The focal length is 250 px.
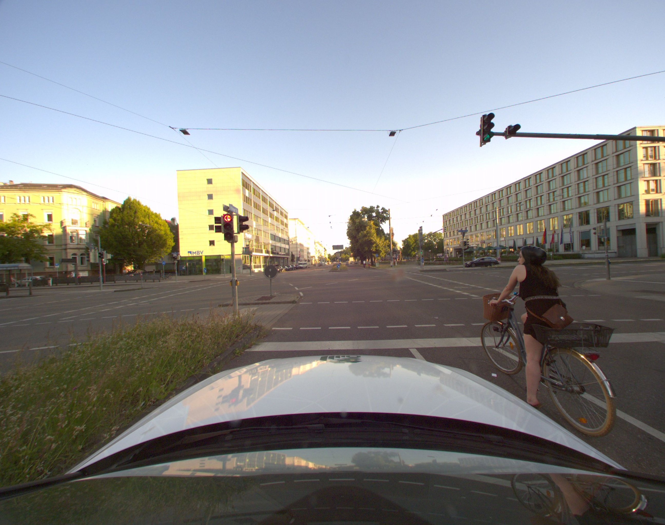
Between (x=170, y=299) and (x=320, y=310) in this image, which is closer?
(x=320, y=310)

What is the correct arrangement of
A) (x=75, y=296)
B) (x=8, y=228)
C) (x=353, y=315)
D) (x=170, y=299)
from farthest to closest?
(x=8, y=228) > (x=75, y=296) > (x=170, y=299) > (x=353, y=315)

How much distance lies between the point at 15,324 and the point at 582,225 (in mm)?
71744

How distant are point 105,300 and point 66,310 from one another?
10.1 ft

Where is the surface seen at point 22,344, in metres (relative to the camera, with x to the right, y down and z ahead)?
(-7.70, 2.02, 6.09)

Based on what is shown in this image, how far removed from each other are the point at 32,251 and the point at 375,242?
203 feet

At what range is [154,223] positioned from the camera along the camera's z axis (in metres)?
49.1

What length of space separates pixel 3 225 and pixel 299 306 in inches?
2242

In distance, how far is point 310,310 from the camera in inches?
324

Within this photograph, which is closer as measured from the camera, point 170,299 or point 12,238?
point 170,299

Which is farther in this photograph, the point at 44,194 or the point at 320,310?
the point at 44,194

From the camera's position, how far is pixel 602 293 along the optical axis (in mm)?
10455

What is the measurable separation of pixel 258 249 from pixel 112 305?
5248cm

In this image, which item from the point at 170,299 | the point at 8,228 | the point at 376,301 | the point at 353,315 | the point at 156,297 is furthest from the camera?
the point at 8,228

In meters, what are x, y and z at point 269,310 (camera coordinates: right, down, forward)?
(-2.30, 1.66, 8.41)

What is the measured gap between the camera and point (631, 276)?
15.2 metres

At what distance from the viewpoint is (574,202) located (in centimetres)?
5589

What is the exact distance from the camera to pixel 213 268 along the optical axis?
49.2 metres

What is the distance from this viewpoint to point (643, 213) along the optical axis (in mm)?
43696

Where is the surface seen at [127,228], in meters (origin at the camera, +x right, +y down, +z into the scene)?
(-39.47, -6.11, 46.75)

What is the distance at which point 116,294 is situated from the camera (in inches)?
710

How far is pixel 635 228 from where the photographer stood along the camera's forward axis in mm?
47476

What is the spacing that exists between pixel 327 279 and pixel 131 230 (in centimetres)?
4242
